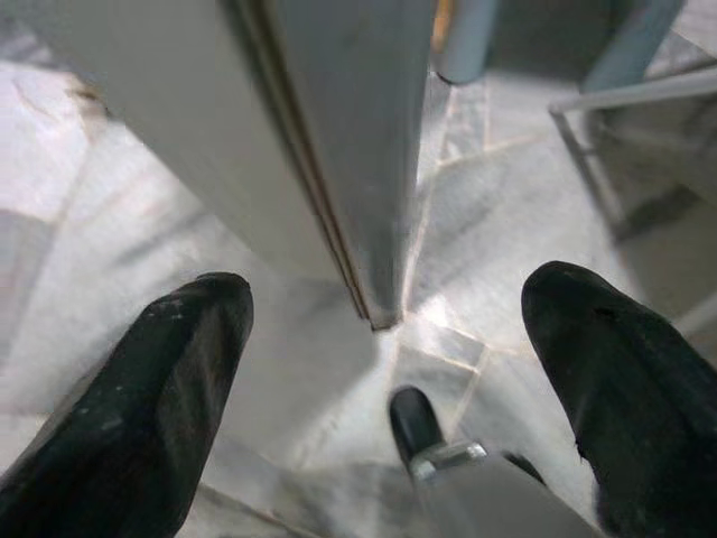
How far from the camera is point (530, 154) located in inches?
29.09

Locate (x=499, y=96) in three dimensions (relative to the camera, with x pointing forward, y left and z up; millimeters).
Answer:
(766, -229, 286)

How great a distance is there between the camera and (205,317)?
2.93 inches

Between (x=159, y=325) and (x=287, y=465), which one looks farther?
(x=287, y=465)

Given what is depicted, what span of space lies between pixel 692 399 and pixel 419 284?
63.2 cm

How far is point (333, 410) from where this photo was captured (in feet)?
2.122

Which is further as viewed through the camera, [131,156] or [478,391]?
[131,156]

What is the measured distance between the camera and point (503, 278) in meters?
0.684

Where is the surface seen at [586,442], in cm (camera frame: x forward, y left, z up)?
(7.7, -3.8, -3.0)

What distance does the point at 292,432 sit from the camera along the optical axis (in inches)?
25.26

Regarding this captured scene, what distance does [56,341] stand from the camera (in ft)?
2.336

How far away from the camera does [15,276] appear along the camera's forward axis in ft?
2.450

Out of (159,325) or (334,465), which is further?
(334,465)

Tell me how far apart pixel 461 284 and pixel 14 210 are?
76.6 centimetres

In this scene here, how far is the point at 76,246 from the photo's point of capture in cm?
75.2

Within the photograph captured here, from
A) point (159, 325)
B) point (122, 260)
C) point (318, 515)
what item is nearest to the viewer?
point (159, 325)

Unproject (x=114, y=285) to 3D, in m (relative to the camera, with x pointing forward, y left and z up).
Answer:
(0.729, 0.401, -0.031)

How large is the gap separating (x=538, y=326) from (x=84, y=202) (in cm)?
85.8

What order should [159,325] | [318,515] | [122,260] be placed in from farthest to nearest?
1. [122,260]
2. [318,515]
3. [159,325]

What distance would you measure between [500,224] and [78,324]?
2.238 feet

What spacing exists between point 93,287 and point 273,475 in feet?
1.364

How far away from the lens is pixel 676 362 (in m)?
0.061

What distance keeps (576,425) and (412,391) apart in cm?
58.9
